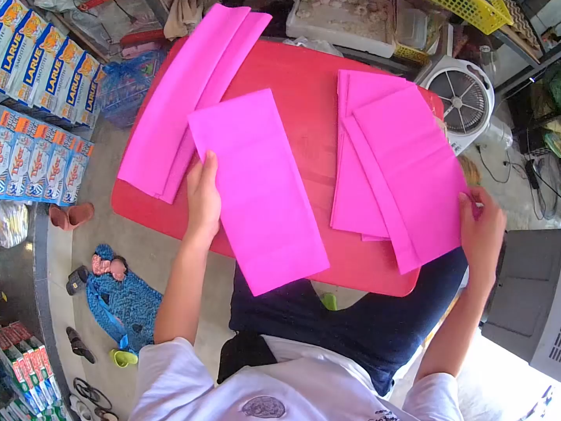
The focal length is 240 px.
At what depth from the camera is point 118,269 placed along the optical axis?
0.85 m

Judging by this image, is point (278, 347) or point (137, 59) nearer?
point (278, 347)

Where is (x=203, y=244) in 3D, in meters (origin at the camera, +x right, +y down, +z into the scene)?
(-0.117, 0.050, 0.348)

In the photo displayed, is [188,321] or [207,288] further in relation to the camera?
[207,288]

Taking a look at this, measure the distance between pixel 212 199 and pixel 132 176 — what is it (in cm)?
19.9

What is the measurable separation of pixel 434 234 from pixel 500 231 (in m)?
0.12

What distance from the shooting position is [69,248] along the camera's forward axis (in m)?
0.86

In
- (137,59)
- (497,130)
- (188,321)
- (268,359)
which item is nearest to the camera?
(188,321)

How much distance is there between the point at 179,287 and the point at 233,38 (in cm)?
49.0

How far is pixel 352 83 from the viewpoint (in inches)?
14.67

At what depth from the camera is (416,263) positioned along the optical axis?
346 millimetres

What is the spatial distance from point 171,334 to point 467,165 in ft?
3.93

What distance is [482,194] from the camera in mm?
268

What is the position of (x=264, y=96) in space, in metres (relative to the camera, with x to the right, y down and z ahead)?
(-0.025, -0.179, 0.349)

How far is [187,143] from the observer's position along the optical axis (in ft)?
1.31

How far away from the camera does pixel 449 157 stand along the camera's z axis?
0.32 metres

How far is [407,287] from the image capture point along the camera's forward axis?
38.1 centimetres

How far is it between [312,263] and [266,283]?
8.0 centimetres

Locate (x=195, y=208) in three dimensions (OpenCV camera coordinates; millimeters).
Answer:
(-120, -3, 326)

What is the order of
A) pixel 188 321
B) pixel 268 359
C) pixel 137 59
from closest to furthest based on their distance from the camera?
pixel 188 321 < pixel 268 359 < pixel 137 59

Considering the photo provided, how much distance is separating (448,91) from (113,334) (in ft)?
5.85

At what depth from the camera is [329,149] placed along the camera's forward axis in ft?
1.40

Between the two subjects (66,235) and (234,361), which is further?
(66,235)
